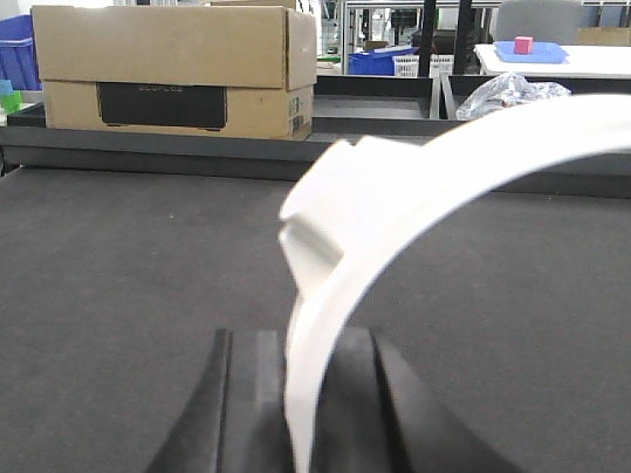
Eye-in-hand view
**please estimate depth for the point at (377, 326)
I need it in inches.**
Somewhere near 24.2 in.

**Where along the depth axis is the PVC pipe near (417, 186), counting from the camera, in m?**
It's 0.085 m away.

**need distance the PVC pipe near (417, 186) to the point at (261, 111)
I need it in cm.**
About 93.9 cm.

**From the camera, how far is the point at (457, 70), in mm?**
Roughly 1868 mm.

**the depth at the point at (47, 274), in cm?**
Looks like 75.7 cm.

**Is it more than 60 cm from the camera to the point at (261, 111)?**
Yes.

